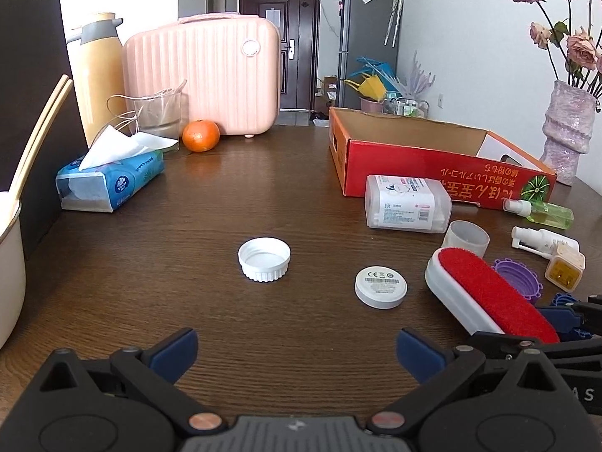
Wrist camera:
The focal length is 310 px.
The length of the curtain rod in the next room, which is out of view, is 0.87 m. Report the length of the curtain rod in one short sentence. The curtain rod is 0.87 m long.
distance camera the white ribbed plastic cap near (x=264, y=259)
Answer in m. Roughly 0.244 m from the viewpoint.
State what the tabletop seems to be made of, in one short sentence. It seems to be made of dark brown wood.
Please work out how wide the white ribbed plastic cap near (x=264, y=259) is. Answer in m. That'd be about 0.041 m.
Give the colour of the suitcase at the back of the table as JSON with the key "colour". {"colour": "pink"}
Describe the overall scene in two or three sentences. A dark wooden table holds assorted household items, including a pack of tissues, an open cardboard box, small bottles and caps, and a vase of flowers. A two-fingered gripper with blue pads reaches in from the bottom edge. Behind the table, a room with pale walls and a dark door can be seen.
